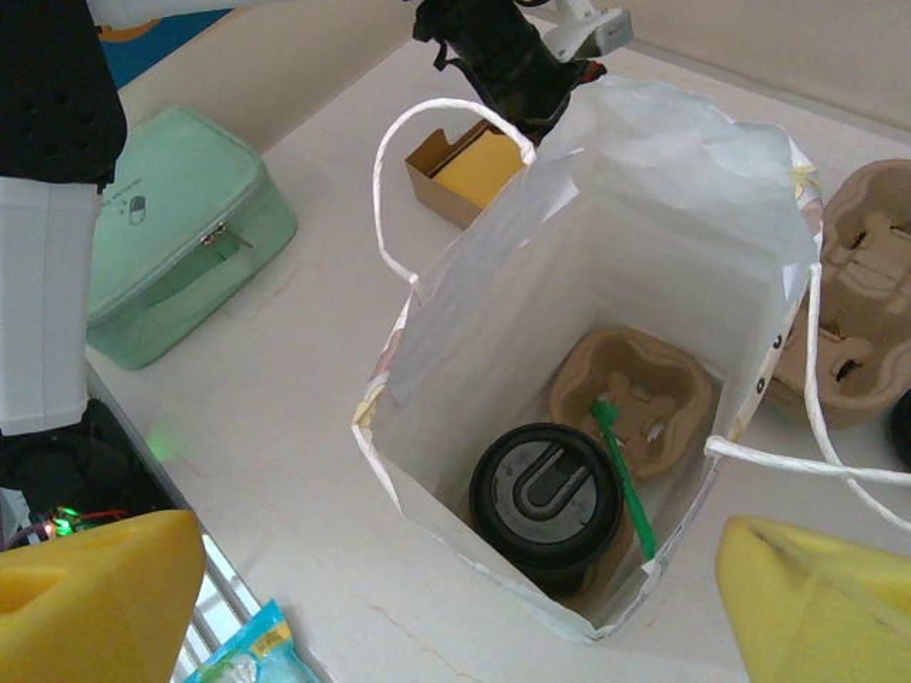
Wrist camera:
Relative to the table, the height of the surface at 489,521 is 4.9 inches.
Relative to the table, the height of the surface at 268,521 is 0.0 inches.
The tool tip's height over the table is 13.8 inches.
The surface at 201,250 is 3.0 inches above the table.
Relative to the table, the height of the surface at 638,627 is 0.0 inches.
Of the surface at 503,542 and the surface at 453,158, the surface at 503,542 is higher.
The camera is 17.6 inches above the table.
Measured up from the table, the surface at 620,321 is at 2.3 inches.
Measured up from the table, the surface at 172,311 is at 1.7 inches.
